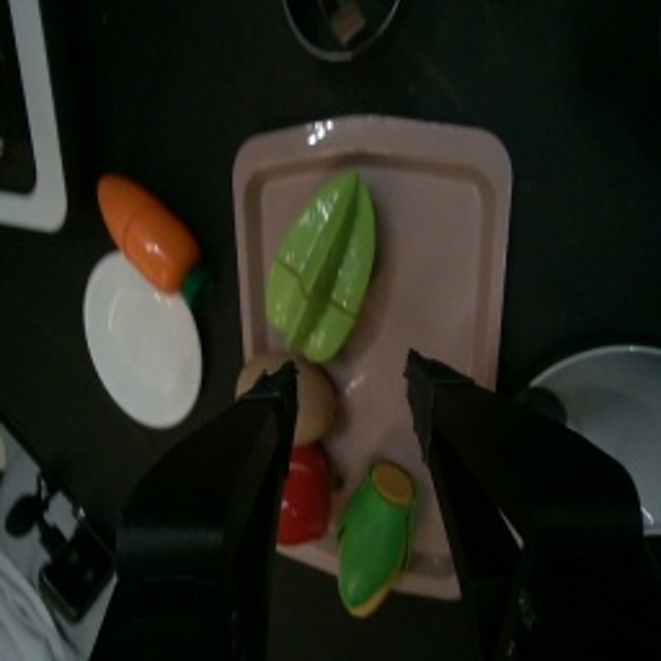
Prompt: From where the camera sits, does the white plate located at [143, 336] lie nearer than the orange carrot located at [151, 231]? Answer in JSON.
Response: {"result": false}

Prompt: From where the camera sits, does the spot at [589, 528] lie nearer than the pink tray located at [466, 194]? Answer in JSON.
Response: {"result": true}

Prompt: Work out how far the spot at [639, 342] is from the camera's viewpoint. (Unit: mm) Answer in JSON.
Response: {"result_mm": 193}

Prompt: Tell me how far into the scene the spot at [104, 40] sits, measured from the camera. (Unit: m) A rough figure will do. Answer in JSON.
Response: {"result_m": 0.23}

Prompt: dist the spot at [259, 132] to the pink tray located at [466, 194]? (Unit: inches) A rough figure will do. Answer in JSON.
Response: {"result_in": 4}

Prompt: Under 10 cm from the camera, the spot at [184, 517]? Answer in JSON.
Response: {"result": true}

